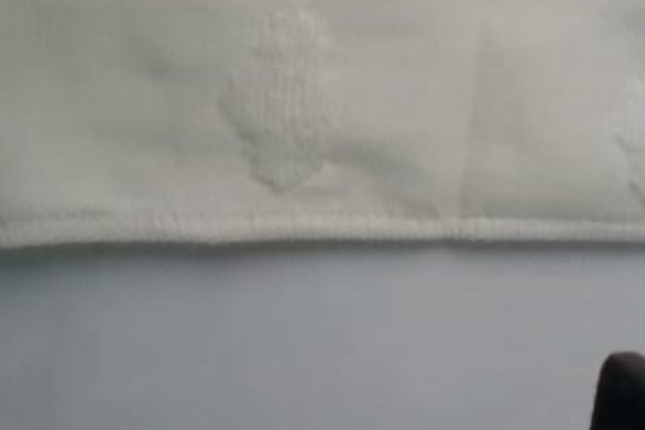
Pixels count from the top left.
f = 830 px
Input: How far does the TCP still need to travel forward to reach the level of the cream-white towel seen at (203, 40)?
Output: 3.2 in.
Input: In the picture from the camera on the wrist, what's the up/down difference between the cream-white towel and the gripper's direction line?
Output: Up 1.2 in.
Input: Measure the sideways offset of the cream-white towel from the jaws.
Output: Left 0.4 in.
